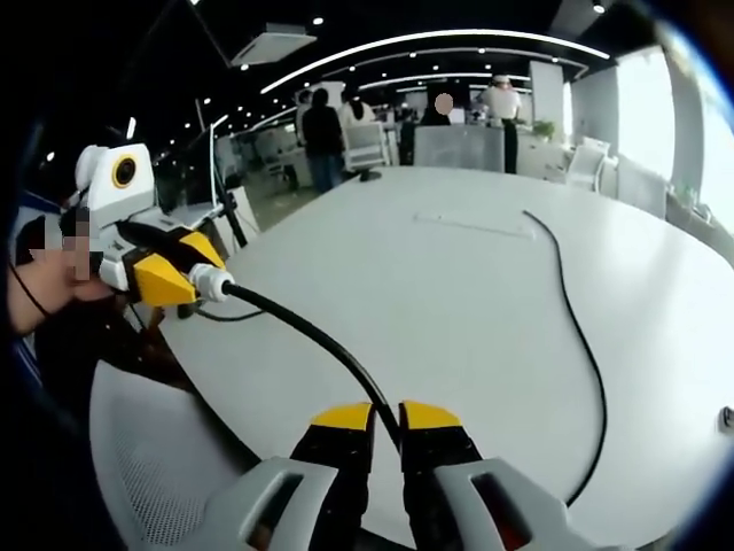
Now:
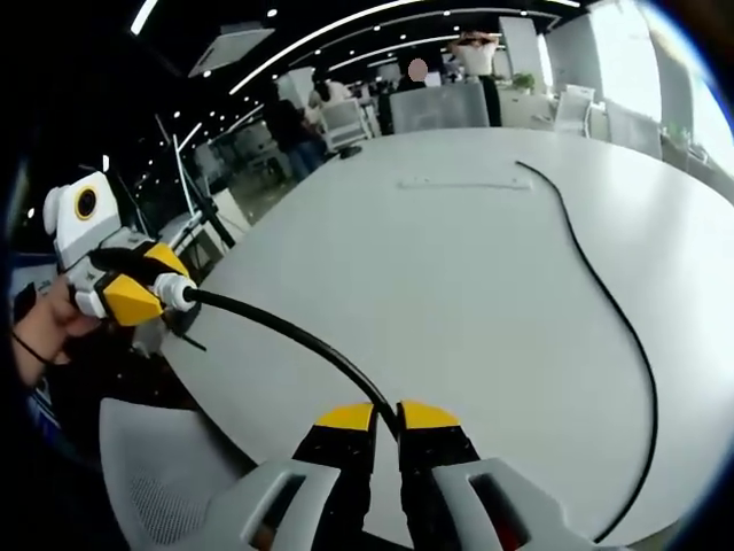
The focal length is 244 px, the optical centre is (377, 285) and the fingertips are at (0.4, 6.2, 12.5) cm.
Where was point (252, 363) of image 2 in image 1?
[260, 358]
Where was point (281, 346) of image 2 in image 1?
[289, 345]
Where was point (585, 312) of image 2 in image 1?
[562, 353]
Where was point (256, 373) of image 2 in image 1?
[263, 368]
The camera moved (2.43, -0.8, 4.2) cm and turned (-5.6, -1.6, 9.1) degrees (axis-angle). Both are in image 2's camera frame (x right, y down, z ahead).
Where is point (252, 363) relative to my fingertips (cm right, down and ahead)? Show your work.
Match in image 1: (260, 358)
Lens distortion: too large to triangulate
Depth ≈ 30.2 cm
Right of the camera ≈ -17.9 cm
Down from the camera ≈ 11.1 cm
Offset = (right, down, depth) - fingertips = (-17.9, 11.1, 30.2) - (0.4, 6.2, 12.5) = (-18.3, 4.9, 17.7) cm
Between the fingers? no
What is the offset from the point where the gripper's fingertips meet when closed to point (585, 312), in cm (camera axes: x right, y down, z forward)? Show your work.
Match in image 1: (562, 353)
Lens distortion: too large to triangulate
Depth ≈ 20.4 cm
Right of the camera ≈ 24.0 cm
Down from the camera ≈ 3.2 cm
Offset = (right, down, depth) - fingertips = (24.0, 3.2, 20.4) - (0.4, 6.2, 12.5) = (23.6, -3.0, 7.9) cm
Between the fingers? no
